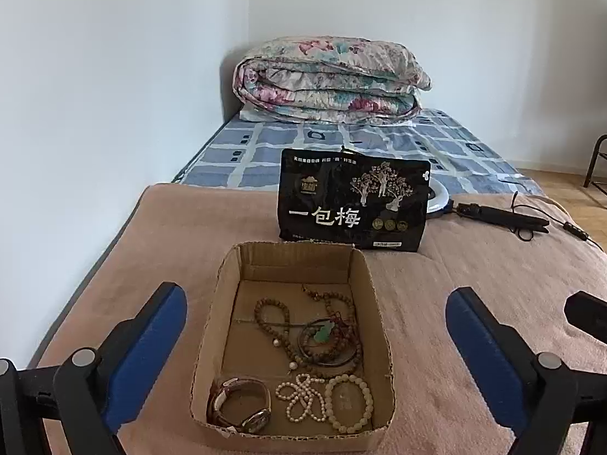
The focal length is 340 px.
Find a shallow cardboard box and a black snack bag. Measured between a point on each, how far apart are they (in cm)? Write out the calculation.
Shallow cardboard box: pixel (255, 270), depth: about 45.1 cm
Black snack bag: pixel (349, 198), depth: about 52.9 cm
Difference across the image: about 16.8 cm
Depth difference = 52.9 - 45.1 = 7.8 cm
Straight-line distance = sqrt(difference across the image^2 + depth difference^2) = sqrt(16.8^2 + 7.8^2) = 18.5 cm
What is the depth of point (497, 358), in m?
0.072
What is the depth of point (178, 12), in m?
0.701
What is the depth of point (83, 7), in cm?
35.5
